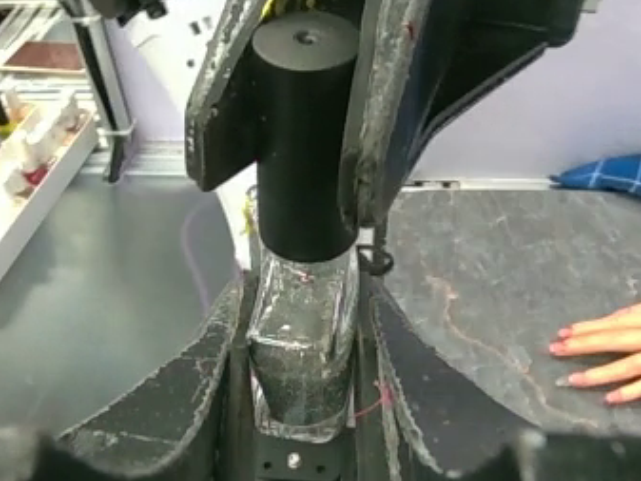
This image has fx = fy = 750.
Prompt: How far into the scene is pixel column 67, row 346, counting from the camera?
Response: 671 mm, roughly.

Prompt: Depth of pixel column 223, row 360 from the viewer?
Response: The camera is 103 mm from pixel column 223, row 360.

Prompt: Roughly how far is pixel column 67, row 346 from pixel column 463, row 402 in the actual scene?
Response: I'd say 634 mm.

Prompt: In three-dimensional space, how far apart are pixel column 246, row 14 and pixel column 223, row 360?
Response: Best guess: 48 mm.

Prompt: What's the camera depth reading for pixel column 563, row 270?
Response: 697 mm, roughly.

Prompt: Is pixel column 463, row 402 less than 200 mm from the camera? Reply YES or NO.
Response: YES.

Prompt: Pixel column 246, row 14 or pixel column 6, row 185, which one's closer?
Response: Pixel column 246, row 14.

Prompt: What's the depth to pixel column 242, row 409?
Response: The camera is 88 mm from pixel column 242, row 409.

